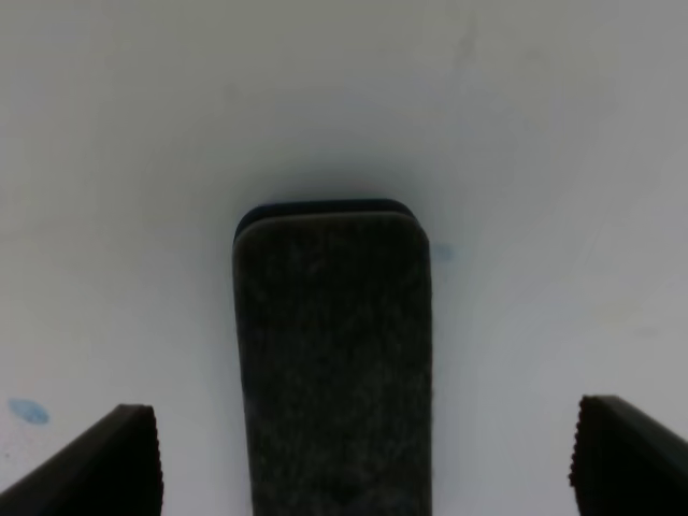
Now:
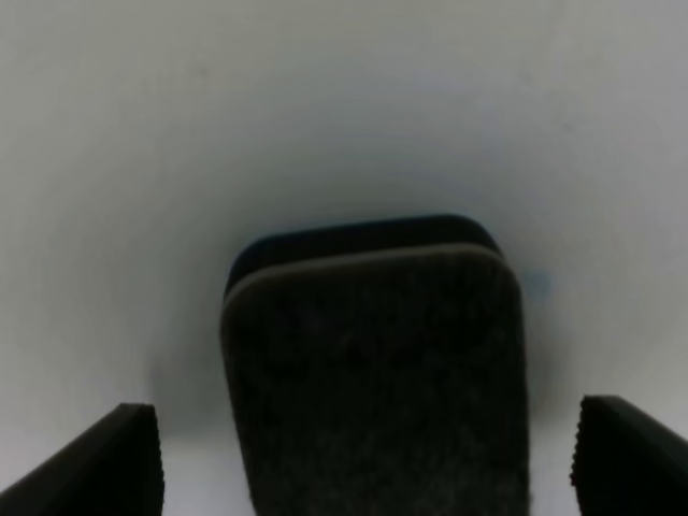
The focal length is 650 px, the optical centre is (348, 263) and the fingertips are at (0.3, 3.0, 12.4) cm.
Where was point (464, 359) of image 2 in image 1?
[391, 286]
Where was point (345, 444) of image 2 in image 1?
[310, 342]
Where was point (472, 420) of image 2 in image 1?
[394, 330]
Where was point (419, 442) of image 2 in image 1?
[358, 344]
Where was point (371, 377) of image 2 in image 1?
[328, 294]
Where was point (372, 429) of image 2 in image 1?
[328, 332]
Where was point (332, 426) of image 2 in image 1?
[302, 327]
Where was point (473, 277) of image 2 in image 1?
[399, 232]
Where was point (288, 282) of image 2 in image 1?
[280, 224]
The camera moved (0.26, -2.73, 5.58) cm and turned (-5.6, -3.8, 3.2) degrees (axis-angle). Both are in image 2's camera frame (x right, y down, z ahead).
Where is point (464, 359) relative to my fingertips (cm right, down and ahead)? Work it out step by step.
Same point in image 1: (391, 286)
Lens distortion: small
With the camera's turn undone = (391, 286) rotated by (5.6, 3.8, -3.2) degrees = (434, 219)
Parallax in y = 219 - 359 = -140 px
Pixels from centre = 219 - 263 = -44 px
Depth = (focal length * move down - pixels from centre * move ahead) / parallax = (650 * (-2.73) - (-44) * 5.58) / (-140) = (-1774.5 - (-245.52)) / (-140) = -1528.98 / (-140) = 10.9 cm
Right of the camera = (x - centre x) * depth / focal length = (464 - 348) * 10.9 / 650 = 1.9 cm
Down from the camera = (y - centre y) * depth / focal length = (359 - 263) * 10.9 / 650 = 1.6 cm
From the fingertips = (right, down, depth) - fingertips = (1.9, 1.6, 10.9) - (0.3, 3.0, 12.4) = (1.6, -1.4, -1.5) cm
Between the fingers? no
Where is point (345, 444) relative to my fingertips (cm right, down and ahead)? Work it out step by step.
Same point in image 1: (310, 342)
Lens distortion: small
With the camera's turn undone = (310, 342) rotated by (5.6, 3.8, -3.2) degrees = (356, 279)
Parallax in y = 279 - 444 = -165 px
Pixels from centre = 279 - 263 = 16 px
Depth = (focal length * move down - pixels from centre * move ahead) / parallax = (650 * (-2.73) - 16 * 5.58) / (-165) = (-1774.5 - 89.28) / (-165) = -1863.78 / (-165) = 11.3 cm
Right of the camera = (x - centre x) * depth / focal length = (345 - 348) * 11.3 / 650 = -0.1 cm
Down from the camera = (y - centre y) * depth / focal length = (444 - 263) * 11.3 / 650 = 3.1 cm
From the fingertips = (right, down, depth) - fingertips = (-0.1, 3.1, 11.3) - (0.3, 3.0, 12.4) = (-0.4, 0.1, -1.1) cm
Between the fingers? yes
